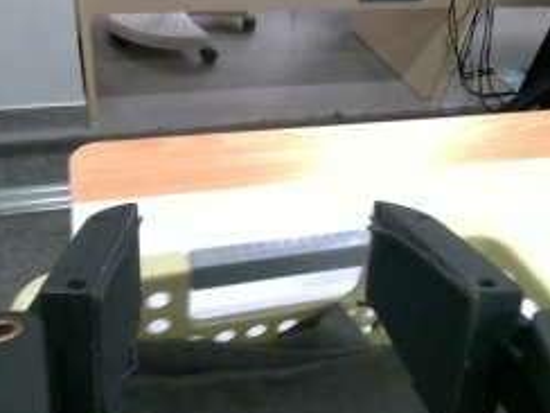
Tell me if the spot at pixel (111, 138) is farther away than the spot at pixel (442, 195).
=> yes
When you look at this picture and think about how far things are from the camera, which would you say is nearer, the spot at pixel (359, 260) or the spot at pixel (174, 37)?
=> spot at pixel (359, 260)
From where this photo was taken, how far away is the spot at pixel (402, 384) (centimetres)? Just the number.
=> 19.7
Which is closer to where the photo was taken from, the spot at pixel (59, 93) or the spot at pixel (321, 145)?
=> spot at pixel (321, 145)
